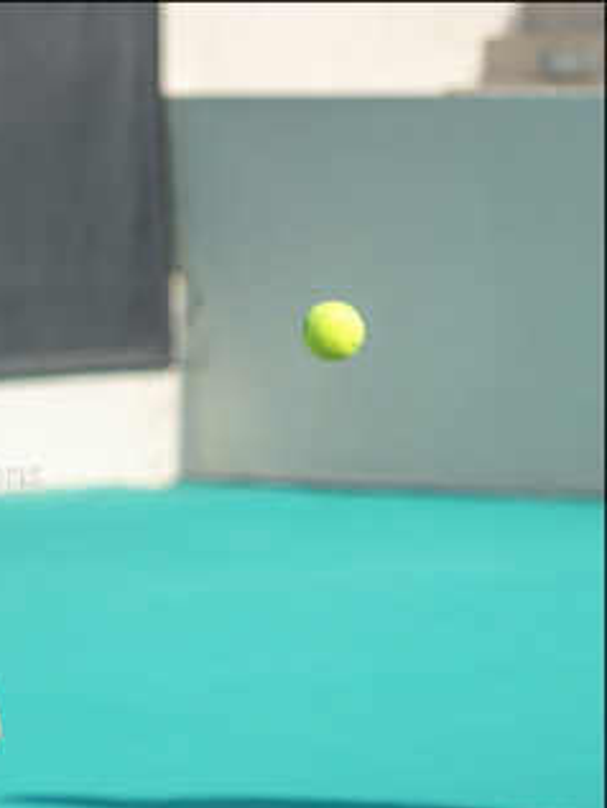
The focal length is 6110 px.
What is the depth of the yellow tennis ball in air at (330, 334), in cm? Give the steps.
Edge pixels: (302, 331), (366, 331)
Physical size ≈ 8.3 cm
Size in pixels = 366 − 302 = 64 px
Distance from the camera = focal length × physical size / size in pixels = 6110 × 8.3 / 64 = 792.4 cm
